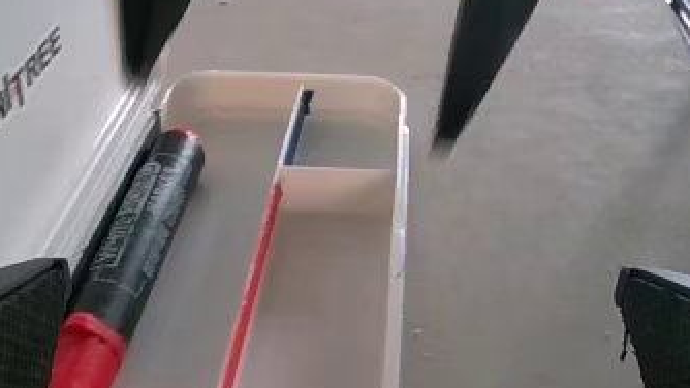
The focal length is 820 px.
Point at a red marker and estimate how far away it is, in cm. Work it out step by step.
Position in the image: (100, 325)
Edges: (84, 281), (143, 305)
Span in pixels = sqrt((143 - 84)^2 + (305 - 281)^2) = 64 px
Real span: about 1.7 cm
Distance = focal length * real span / span in pixels = 820 * 1.7 / 64 = 21.8 cm
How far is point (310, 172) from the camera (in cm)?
25.0
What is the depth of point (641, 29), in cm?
36.2
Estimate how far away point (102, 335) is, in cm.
20.3
